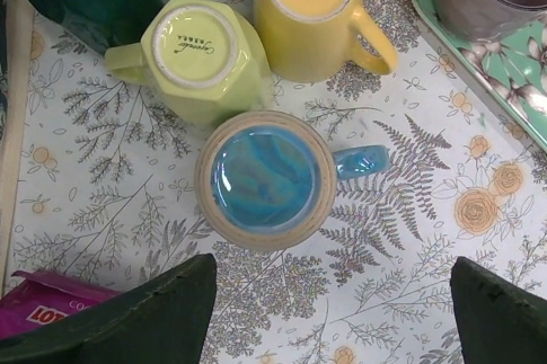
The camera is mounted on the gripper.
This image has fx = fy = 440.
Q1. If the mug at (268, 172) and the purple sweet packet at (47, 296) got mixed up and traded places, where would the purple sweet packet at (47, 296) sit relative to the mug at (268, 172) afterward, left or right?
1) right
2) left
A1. 1)

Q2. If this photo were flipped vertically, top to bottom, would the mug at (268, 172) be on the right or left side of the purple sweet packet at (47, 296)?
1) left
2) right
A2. 2)

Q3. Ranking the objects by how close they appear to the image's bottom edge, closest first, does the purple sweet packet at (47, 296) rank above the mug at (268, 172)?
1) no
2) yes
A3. 2)

